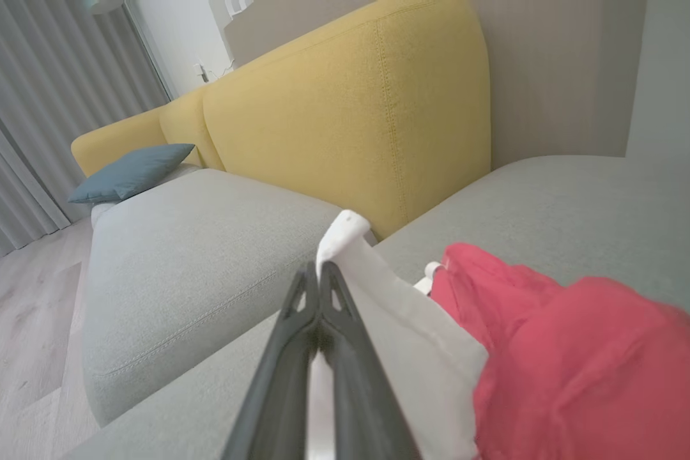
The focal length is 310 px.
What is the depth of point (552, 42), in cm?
53.0
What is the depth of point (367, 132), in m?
0.56
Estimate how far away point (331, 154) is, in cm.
67.3
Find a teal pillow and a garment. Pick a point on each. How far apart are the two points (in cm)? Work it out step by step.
Teal pillow: pixel (128, 176), depth ≈ 137.0 cm
Garment: pixel (602, 385), depth ≈ 16.7 cm
Difference across the image ≈ 106.4 cm
Depth difference = 137.0 - 16.7 = 120.3 cm
Straight-line distance = √(difference across the image² + depth difference²) = √(106.4² + 120.3²) = 160.6 cm
